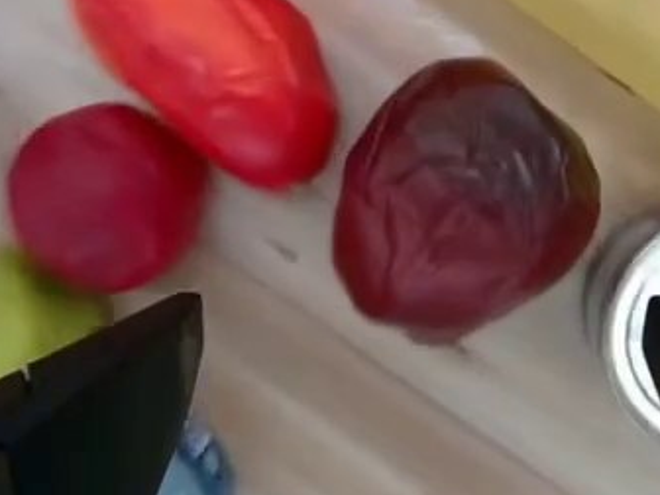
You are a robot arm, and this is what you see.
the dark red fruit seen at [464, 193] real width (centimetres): 7.9
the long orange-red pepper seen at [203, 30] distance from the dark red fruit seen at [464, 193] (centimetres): 9.3
